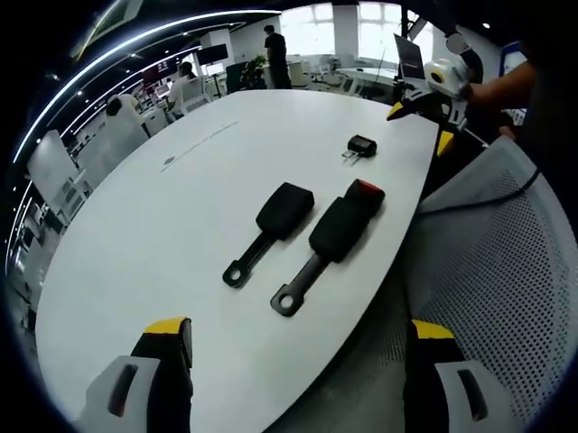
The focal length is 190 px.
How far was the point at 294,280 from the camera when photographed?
0.20 metres

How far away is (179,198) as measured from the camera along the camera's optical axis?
31.7 cm

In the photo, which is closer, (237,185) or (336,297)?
(336,297)

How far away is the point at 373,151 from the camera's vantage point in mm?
336

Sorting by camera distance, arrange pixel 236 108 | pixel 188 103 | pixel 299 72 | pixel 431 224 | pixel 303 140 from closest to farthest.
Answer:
pixel 431 224 < pixel 303 140 < pixel 236 108 < pixel 188 103 < pixel 299 72

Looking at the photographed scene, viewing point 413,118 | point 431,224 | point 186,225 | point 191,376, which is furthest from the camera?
point 413,118

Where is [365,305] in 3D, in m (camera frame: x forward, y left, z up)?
(0.184, -0.073, -0.080)

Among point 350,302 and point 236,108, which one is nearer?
point 350,302

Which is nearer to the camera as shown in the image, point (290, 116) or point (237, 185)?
point (237, 185)

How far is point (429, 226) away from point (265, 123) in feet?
1.55

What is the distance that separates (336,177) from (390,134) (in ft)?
0.80

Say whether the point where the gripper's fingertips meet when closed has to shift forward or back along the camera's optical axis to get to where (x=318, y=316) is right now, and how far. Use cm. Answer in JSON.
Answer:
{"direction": "forward", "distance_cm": 6.9}

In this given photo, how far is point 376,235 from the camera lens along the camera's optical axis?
0.23 metres

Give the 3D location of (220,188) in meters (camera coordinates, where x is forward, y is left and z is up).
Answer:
(0.317, 0.135, 0.075)

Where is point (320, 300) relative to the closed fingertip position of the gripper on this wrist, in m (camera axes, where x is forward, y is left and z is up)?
(0.078, -0.021, -0.017)

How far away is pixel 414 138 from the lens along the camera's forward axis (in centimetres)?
38.7

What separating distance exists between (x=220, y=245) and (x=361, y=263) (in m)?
0.18

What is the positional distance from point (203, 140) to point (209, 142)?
0.05 meters

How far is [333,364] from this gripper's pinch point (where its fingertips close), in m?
0.09

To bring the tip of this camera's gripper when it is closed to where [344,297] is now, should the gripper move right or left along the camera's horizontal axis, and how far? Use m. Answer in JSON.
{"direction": "right", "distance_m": 0.048}

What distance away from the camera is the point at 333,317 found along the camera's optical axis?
182mm

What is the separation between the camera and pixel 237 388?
14.1 cm

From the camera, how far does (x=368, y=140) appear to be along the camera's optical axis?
33.4 cm

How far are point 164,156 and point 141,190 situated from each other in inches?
6.01

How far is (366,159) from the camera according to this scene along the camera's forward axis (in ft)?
1.09

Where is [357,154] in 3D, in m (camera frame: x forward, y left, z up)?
(0.341, -0.118, 0.148)

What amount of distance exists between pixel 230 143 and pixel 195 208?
0.21 metres
